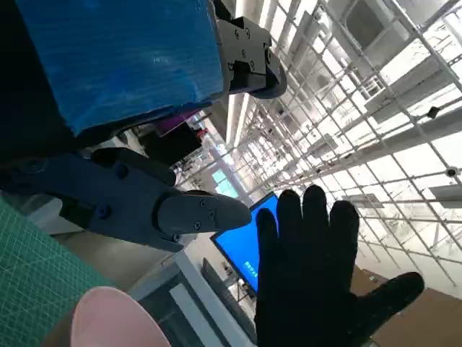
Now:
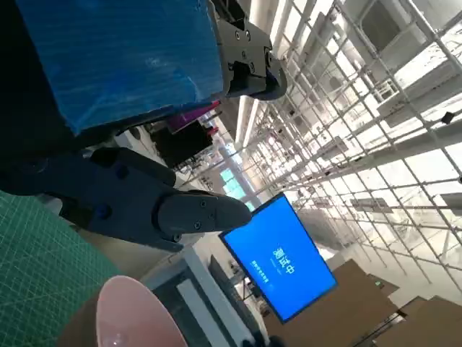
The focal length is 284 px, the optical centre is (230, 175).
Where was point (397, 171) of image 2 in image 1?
[386, 166]
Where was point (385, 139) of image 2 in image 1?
[374, 135]
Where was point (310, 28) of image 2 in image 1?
[295, 27]
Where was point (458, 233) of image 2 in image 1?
[447, 225]
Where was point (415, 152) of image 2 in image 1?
[403, 147]
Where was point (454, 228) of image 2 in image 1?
[443, 220]
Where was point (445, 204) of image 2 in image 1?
[434, 197]
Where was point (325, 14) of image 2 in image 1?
[310, 13]
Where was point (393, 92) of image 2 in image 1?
[380, 88]
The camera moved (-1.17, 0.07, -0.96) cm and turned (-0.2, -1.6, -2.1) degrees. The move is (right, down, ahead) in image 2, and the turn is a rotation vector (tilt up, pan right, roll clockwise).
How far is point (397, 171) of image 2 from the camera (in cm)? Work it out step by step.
In image 1: (386, 166)
Lens distortion: small
Corrected for the turn = (386, 166) rotated by (0.2, 1.6, 2.1) degrees = (397, 171)
Parallax in x = 397 - 397 = 0 px, too small to triangulate
Depth ~ 363.2 cm
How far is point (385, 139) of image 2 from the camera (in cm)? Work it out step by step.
In image 1: (374, 135)
Lens distortion: small
Corrected for the turn = (374, 135) rotated by (0.2, 1.6, 2.1) degrees = (386, 139)
Parallax in x = 386 - 385 = 1 px, too small to triangulate
Depth ~ 347.9 cm
